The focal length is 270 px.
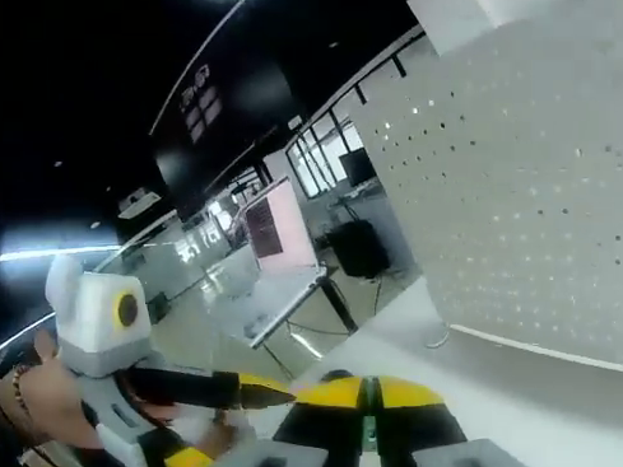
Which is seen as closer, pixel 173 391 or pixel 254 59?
pixel 173 391

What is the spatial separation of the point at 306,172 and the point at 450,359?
642.3cm

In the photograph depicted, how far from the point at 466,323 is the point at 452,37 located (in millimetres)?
2730

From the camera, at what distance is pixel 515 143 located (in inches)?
6.82

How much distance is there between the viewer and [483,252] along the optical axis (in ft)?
0.87

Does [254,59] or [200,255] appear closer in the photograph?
[254,59]

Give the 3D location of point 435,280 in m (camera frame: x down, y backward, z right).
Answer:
(0.071, -0.372, 0.185)

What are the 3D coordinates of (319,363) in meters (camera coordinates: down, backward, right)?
(0.261, -0.501, 0.007)

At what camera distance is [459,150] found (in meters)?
0.23

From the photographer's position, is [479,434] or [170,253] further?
[170,253]

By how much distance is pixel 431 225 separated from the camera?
1.065 feet

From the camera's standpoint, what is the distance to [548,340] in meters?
0.21

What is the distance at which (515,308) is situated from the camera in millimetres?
250

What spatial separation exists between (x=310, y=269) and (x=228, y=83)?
0.48 meters

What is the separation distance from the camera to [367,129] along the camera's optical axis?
0.34m

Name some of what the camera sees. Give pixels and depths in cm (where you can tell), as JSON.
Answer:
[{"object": "hook", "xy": [371, 419]}, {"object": "plate", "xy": [579, 230], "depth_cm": 14.6}]

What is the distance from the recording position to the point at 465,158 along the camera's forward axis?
0.23m

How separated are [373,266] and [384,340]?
2159 millimetres
